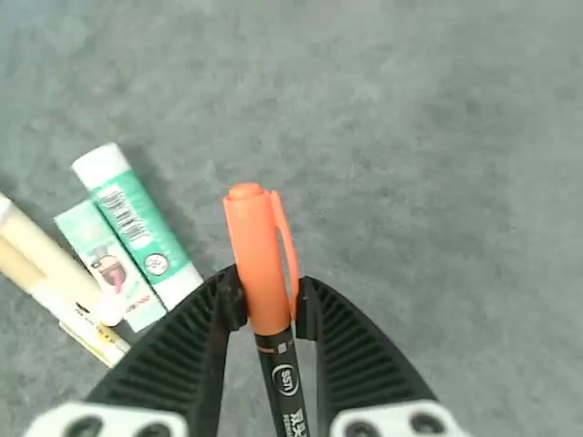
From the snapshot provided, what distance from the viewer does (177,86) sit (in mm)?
186

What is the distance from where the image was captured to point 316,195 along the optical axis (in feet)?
0.692

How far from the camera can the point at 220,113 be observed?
19.3cm

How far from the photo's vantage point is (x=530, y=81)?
0.232 metres

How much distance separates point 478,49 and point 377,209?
10.1 centimetres

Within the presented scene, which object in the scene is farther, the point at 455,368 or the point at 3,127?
the point at 455,368

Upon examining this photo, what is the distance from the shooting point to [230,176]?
19.8 centimetres

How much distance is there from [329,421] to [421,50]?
0.193 metres

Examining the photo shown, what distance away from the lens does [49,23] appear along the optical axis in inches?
6.70

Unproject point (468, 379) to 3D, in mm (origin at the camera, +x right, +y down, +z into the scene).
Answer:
(102, 97, 251)

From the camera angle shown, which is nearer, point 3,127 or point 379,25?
point 3,127

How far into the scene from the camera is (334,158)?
0.690 feet

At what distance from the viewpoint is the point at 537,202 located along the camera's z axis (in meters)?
0.246

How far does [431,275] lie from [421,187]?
5.1 centimetres

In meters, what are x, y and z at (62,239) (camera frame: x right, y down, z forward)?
(-0.107, 0.009, 0.184)

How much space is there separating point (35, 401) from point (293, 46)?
8.09 inches

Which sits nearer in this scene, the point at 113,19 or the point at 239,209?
the point at 239,209

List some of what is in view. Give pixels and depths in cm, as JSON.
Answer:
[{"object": "round marker", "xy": [259, 265], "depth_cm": 12.3}]
